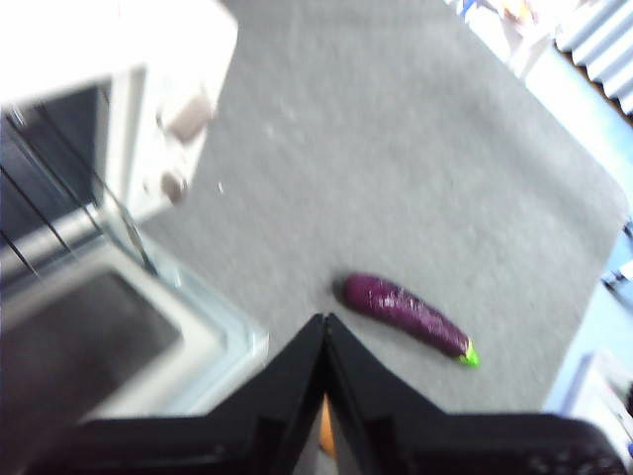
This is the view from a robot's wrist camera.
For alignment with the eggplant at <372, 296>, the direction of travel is right.
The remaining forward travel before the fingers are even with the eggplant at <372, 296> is 28 centimeters.
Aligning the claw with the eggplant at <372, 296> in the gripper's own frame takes 5 centimeters right and 13 centimeters down.
